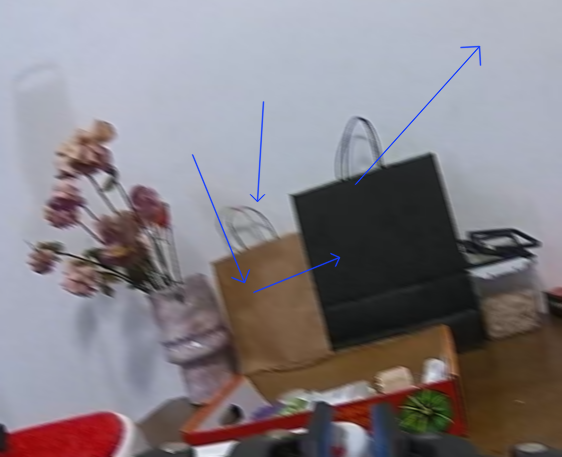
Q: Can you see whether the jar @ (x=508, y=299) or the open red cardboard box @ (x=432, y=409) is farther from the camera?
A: The jar
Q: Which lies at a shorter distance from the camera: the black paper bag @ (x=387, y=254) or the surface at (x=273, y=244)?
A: The black paper bag @ (x=387, y=254)
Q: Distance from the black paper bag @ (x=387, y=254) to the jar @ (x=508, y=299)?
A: Roughly 21.3 cm
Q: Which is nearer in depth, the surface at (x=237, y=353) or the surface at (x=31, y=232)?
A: The surface at (x=237, y=353)
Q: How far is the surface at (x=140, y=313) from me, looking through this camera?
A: Roughly 107.0 cm
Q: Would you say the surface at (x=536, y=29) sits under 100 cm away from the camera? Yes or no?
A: Yes
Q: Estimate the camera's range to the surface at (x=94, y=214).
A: Roughly 106.8 cm
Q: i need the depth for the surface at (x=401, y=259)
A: Roughly 76.1 cm
